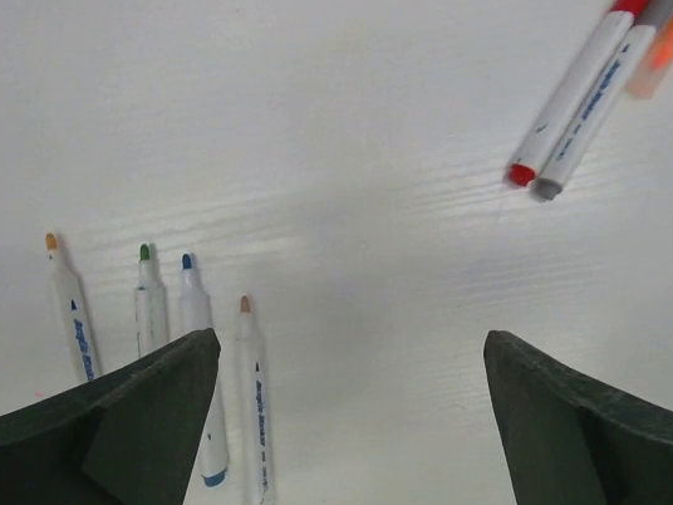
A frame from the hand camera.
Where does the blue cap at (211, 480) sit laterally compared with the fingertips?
7.3 centimetres left

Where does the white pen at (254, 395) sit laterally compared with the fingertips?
5.1 centimetres left

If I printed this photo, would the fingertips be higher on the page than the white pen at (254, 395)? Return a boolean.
true

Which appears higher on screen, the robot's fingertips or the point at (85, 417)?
the robot's fingertips

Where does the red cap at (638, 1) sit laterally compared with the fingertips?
13.2 centimetres right

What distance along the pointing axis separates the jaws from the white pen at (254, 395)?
2.9 centimetres

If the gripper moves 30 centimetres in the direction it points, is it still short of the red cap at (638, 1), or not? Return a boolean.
false

